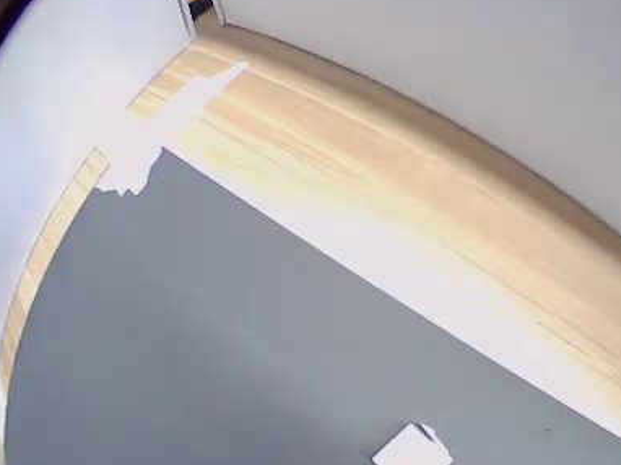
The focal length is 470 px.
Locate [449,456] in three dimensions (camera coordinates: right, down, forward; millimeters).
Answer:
(56, 94, 168)

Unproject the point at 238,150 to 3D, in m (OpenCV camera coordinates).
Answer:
(-0.041, -0.045, 0.244)

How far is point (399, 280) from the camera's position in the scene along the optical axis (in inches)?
8.00

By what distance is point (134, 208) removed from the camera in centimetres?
24.1

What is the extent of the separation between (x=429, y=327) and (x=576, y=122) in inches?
4.42

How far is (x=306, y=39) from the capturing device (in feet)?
0.835

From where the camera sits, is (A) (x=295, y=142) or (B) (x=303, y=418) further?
(A) (x=295, y=142)

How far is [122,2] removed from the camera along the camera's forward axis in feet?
0.663

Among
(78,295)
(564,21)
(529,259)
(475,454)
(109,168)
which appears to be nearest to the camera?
(564,21)

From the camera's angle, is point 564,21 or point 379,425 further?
point 379,425

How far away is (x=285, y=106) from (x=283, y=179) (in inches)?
1.96

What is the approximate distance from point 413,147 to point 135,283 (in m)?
0.163

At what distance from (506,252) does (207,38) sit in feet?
0.832

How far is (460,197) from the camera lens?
0.215 m

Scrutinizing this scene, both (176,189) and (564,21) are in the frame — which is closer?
(564,21)

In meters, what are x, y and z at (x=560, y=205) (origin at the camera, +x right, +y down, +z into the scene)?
(0.124, -0.016, 0.207)

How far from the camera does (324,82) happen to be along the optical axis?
25.6 centimetres

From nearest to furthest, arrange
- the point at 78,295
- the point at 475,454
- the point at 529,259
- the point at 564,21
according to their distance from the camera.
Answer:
the point at 564,21, the point at 475,454, the point at 529,259, the point at 78,295

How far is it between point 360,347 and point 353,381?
1.5 centimetres

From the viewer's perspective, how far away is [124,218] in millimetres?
239

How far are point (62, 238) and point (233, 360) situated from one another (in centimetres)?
15.5

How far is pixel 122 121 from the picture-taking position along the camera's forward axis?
0.274 m

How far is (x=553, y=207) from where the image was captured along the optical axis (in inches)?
8.14
